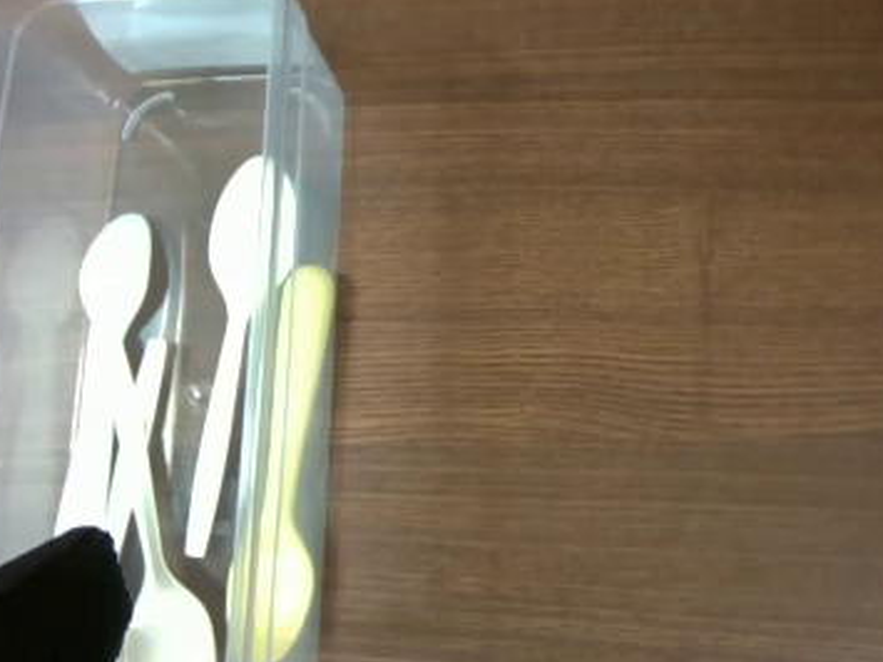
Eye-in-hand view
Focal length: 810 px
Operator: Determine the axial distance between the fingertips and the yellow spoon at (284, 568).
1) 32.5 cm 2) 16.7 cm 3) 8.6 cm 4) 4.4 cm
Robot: 2
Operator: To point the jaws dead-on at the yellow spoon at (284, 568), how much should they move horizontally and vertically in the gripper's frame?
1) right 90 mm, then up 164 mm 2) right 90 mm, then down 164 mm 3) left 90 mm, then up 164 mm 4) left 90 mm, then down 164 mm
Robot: 4
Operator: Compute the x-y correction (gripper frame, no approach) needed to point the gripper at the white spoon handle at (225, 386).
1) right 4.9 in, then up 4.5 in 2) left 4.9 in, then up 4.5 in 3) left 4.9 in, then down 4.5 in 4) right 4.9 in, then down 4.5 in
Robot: 3
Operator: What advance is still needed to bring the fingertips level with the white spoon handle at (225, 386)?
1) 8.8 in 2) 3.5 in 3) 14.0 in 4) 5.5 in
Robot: 1
